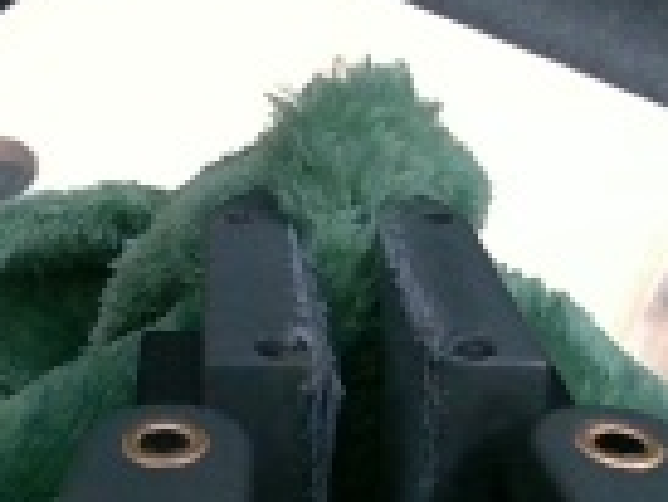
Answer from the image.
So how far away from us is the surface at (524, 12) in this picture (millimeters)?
About 1721mm
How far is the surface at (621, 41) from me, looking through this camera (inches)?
About 66.5in
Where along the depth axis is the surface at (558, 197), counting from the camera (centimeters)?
About 55.1cm
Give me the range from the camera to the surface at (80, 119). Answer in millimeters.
About 559mm
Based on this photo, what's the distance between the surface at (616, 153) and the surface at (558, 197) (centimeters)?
About 4.9cm
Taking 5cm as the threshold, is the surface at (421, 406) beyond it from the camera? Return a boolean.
True
